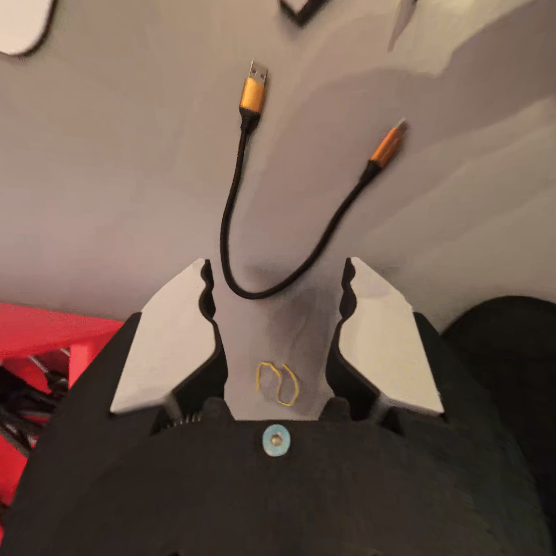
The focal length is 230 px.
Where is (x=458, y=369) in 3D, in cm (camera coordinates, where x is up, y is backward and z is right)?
(-2.6, -6.7, 5.2)

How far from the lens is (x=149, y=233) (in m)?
0.179

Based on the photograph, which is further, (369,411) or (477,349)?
(477,349)

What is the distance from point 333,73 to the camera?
0.507 feet

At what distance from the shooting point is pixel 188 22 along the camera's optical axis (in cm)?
16.5

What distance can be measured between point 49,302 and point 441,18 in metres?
0.347

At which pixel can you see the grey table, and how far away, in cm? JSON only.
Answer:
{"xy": [120, 180], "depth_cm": 17.9}

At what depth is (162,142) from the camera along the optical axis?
17.3 centimetres

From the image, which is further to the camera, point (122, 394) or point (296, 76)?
point (296, 76)

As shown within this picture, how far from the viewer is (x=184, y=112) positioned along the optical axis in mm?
169

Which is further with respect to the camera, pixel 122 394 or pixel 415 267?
pixel 415 267

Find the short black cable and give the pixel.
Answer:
(227,215)

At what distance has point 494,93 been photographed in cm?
14.3

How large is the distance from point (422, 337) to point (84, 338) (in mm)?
164

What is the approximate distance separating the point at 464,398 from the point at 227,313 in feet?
0.473

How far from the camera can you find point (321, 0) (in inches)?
5.91

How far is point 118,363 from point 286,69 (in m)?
0.196

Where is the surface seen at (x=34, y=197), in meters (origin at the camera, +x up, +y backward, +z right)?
(0.066, -0.190, -0.198)

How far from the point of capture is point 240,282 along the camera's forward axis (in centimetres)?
17.2
